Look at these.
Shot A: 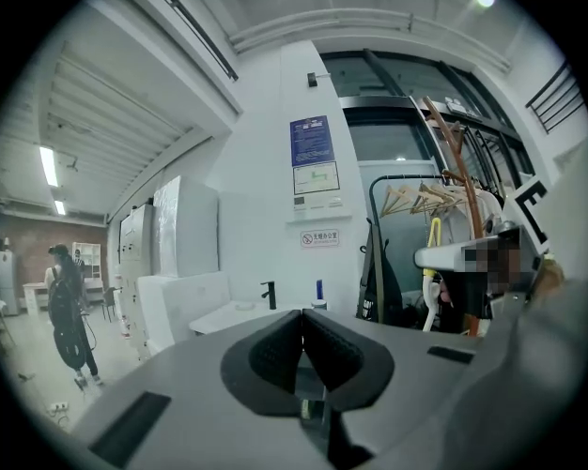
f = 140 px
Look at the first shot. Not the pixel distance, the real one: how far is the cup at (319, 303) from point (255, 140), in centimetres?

It comes to 137.9 centimetres.

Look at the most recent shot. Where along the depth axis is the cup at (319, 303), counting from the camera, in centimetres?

Roughly 64.8 centimetres from the viewpoint.

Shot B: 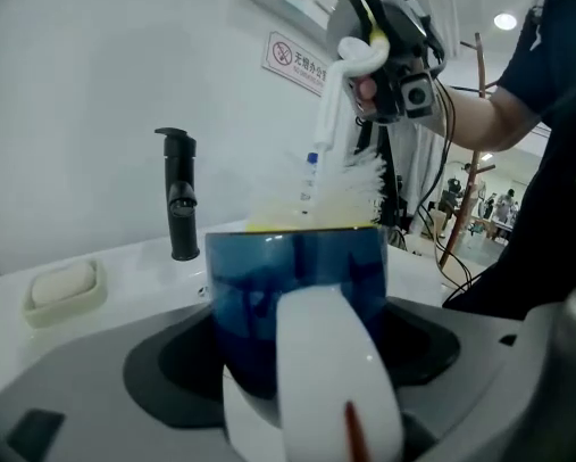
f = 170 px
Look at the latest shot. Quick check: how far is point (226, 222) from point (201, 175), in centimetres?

It's about 12.2 centimetres.

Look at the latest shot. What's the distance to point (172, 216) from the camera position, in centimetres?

21.6 centimetres.

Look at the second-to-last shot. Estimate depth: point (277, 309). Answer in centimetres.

The camera is 80.5 centimetres from point (277, 309).

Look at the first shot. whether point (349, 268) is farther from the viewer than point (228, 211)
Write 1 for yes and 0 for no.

0

